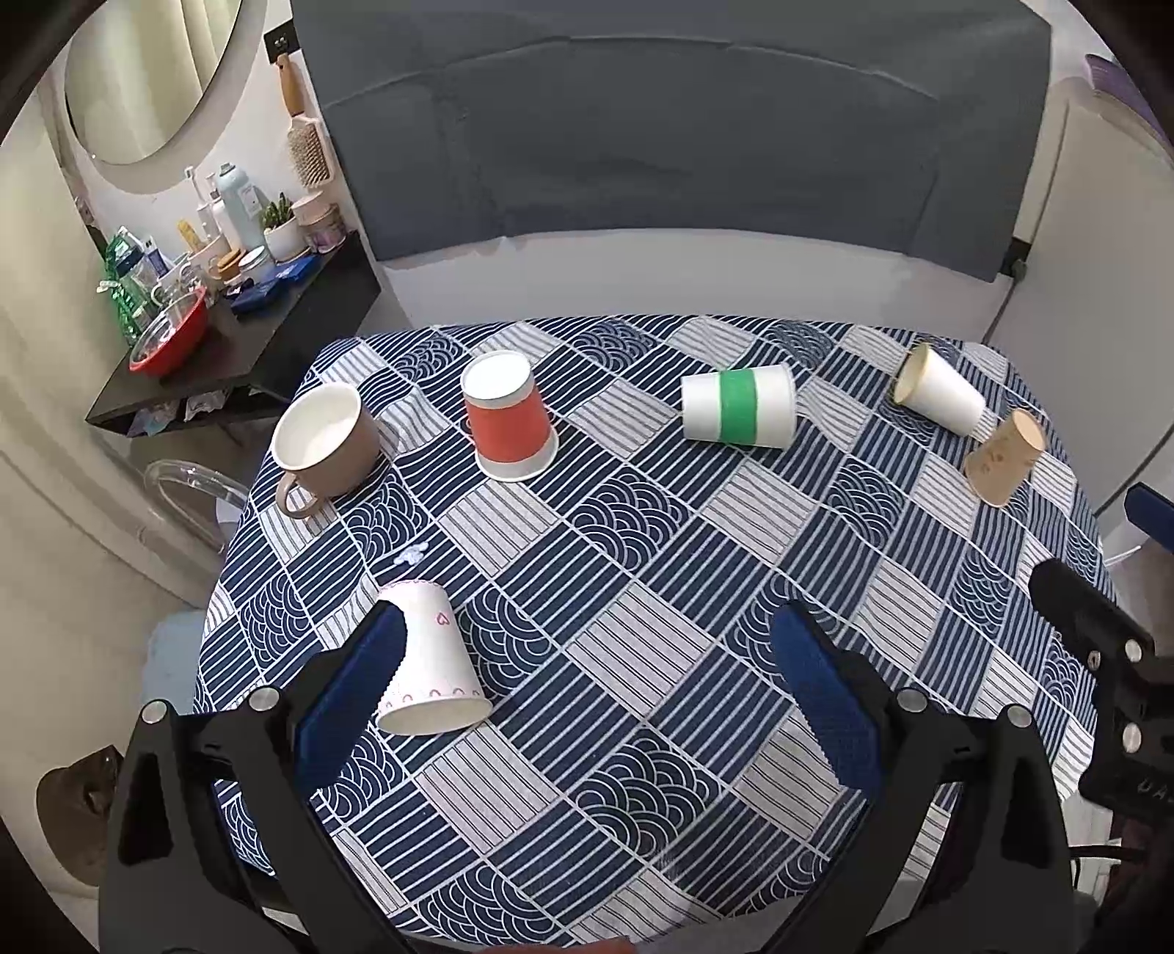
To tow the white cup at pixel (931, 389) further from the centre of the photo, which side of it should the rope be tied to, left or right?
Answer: Right
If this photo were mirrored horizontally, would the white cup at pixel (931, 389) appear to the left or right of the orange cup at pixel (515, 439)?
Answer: Left
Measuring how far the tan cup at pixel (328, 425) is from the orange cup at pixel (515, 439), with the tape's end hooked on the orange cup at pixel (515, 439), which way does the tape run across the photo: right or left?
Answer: Left
